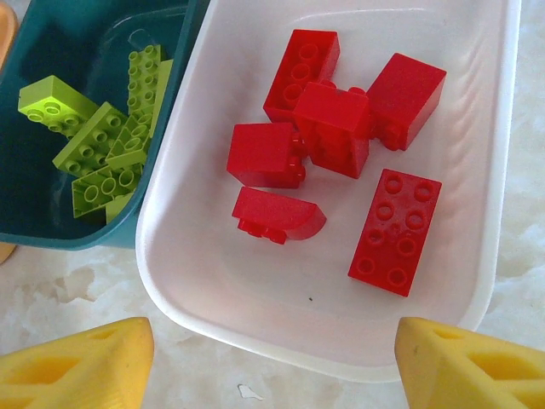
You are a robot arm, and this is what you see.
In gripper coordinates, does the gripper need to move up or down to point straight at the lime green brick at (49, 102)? up
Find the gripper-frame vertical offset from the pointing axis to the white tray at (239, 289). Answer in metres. 0.070 m down
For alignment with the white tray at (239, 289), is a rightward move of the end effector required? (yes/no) no
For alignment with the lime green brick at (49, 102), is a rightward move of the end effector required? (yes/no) no
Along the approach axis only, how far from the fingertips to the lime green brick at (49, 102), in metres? 0.174 m
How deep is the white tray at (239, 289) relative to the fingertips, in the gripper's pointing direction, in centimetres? 10.4 cm
